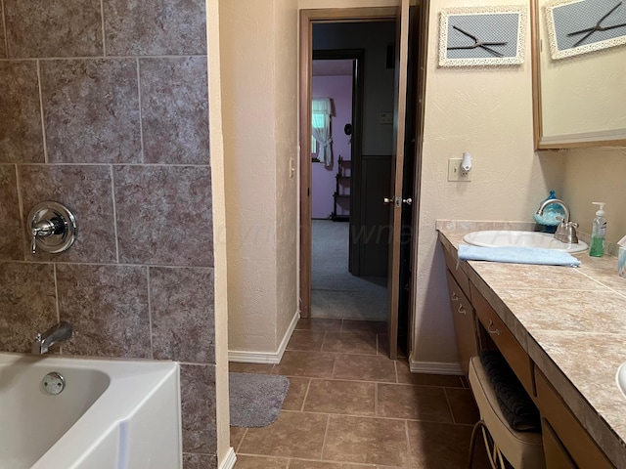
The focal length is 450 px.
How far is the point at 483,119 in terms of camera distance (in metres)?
2.21

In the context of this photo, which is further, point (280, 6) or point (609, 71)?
point (280, 6)

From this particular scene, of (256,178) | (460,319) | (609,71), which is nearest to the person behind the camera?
(609,71)

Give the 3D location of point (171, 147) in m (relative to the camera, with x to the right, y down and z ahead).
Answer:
(-0.42, -0.26, 1.35)

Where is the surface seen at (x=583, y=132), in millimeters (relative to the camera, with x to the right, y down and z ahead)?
(1099, -415, 1839)

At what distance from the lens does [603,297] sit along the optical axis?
122 cm

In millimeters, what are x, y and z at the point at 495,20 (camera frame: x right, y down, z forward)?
(855, -1006, 2121)

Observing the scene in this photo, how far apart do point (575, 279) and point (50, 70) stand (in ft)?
5.57

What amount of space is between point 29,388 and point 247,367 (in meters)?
1.23

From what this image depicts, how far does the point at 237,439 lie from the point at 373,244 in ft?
8.72

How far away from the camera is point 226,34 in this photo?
2297mm

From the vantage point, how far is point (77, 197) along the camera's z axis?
1.39m

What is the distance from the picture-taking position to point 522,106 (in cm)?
217

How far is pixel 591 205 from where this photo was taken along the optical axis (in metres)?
1.94

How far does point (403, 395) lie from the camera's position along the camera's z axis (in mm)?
2244

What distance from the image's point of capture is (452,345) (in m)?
2.46

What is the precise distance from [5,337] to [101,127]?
0.78m

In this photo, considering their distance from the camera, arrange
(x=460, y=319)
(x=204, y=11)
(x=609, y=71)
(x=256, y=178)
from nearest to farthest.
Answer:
(x=204, y=11) → (x=609, y=71) → (x=460, y=319) → (x=256, y=178)

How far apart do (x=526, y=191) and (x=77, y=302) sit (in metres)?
2.04

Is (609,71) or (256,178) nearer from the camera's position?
(609,71)

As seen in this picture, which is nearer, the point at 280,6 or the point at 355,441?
the point at 355,441

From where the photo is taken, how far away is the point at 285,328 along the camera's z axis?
280cm

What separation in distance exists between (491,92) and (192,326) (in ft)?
5.75
